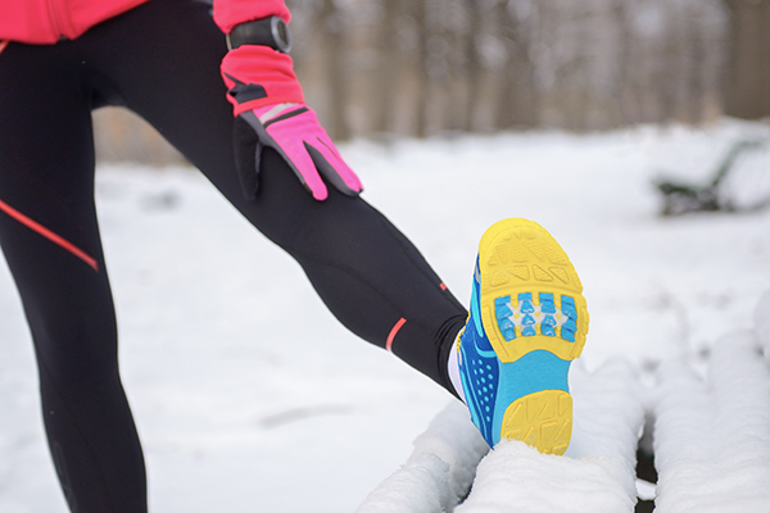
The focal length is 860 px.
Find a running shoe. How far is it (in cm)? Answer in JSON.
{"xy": [521, 337], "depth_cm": 91.7}
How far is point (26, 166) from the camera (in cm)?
107.3
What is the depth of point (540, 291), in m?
0.92
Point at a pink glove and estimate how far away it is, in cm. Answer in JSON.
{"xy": [291, 148], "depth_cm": 100.6}
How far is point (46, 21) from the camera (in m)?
1.06
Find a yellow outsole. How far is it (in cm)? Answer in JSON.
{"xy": [528, 273], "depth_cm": 92.9}
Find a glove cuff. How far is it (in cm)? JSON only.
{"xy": [259, 78], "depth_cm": 102.4}
